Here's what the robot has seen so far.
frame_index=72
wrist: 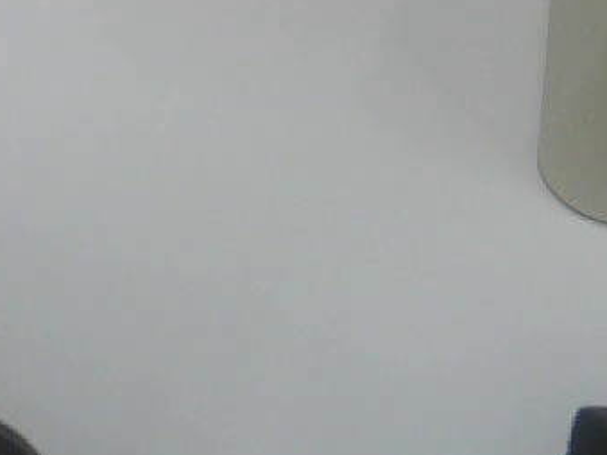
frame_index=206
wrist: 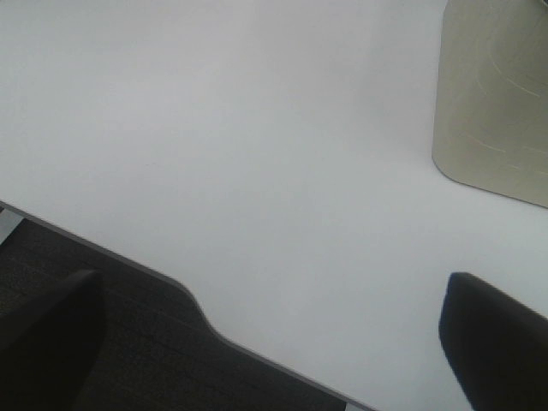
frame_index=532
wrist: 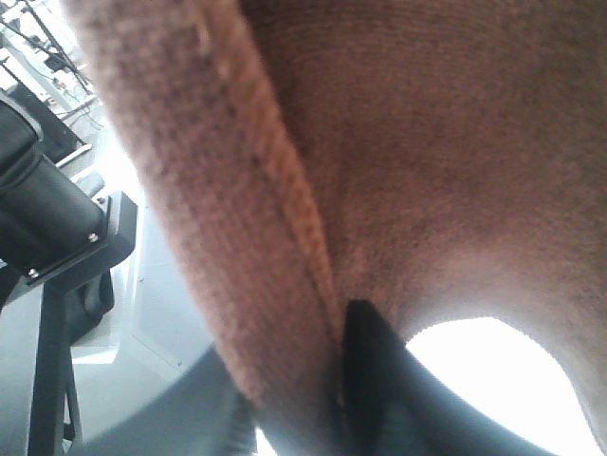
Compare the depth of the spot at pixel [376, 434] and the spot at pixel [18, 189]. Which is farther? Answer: spot at pixel [18, 189]
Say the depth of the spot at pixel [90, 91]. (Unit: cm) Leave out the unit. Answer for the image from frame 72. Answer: 42.6
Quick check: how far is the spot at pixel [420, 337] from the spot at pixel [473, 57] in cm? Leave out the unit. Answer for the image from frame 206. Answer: 22.7
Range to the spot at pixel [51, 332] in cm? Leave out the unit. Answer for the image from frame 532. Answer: 31.5
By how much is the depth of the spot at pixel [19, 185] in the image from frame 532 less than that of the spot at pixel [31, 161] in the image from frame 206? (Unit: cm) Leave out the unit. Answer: 6.9
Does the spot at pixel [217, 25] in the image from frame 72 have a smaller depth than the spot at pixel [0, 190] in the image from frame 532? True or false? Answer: false
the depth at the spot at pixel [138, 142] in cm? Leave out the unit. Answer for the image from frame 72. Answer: 41.5
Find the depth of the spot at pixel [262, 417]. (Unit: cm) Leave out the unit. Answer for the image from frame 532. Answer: 7.9
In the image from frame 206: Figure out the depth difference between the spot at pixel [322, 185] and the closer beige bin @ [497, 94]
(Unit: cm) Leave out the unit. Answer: 8.5
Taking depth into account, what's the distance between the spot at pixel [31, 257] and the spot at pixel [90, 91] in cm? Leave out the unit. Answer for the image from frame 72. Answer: 9.7
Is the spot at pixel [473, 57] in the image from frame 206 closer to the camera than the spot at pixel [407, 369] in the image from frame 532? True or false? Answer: false
